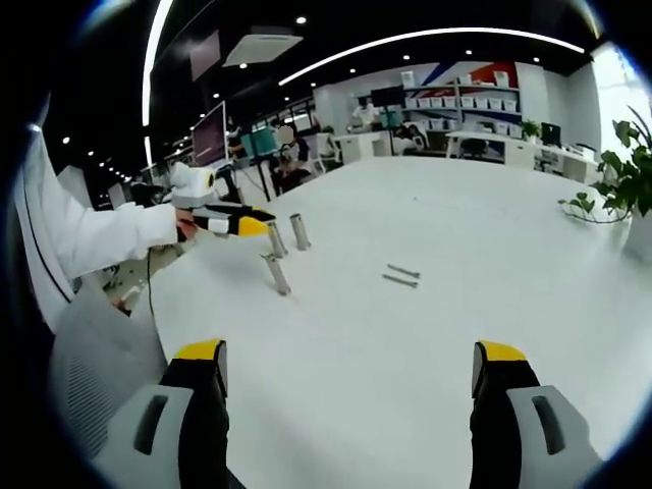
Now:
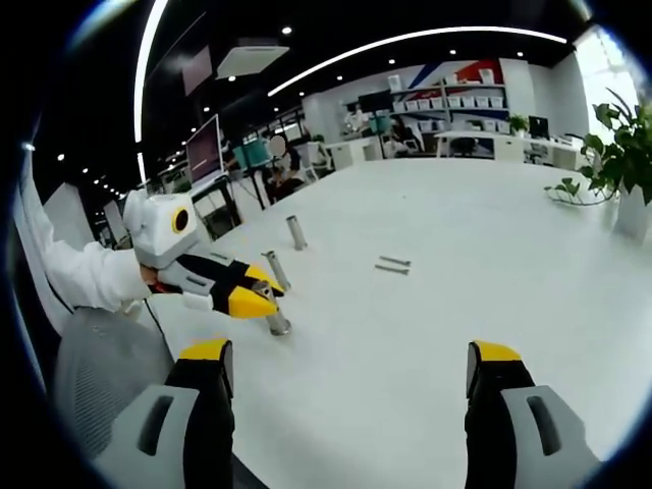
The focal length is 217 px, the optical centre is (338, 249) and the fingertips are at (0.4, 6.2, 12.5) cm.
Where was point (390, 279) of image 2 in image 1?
[397, 290]
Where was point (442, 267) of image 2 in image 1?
[452, 280]
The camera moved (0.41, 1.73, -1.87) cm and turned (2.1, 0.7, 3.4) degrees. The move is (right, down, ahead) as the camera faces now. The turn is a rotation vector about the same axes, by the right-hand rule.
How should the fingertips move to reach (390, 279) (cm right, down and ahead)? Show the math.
In image 1: (397, 290)
Lens distortion: small
With the camera's turn undone = (397, 290) rotated by (-2.1, -0.7, -3.4) degrees = (397, 295)
Parallax in y = 295 − 279 = 16 px
Pixels from centre = 295 − 249 = 46 px
Depth = (focal length × move down − pixels from centre × move ahead) / parallax = (217 × 1.73 − 46 × (-1.87)) / 16 = (375.41 − (-86.02)) / 16 = 461.43 / 16 = 28.8 cm
Right of the camera ≈ 7.1 cm
Down from the camera ≈ 4.1 cm
Offset = (right, down, depth) − fingertips = (7.1, 4.1, 28.8) − (0.4, 6.2, 12.5) = (6.7, -2.1, 16.3) cm
Is that point where the fingertips would close? no
